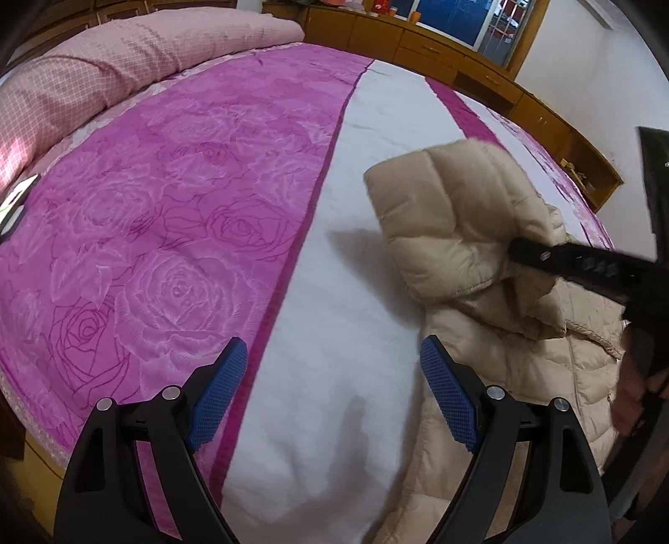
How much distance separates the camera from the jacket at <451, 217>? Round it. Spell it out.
seventeen centimetres
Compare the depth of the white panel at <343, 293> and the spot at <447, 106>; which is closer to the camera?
the white panel at <343, 293>
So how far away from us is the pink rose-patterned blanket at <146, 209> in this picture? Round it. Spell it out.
nineteen centimetres
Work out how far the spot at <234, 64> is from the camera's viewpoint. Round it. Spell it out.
fifty-one centimetres
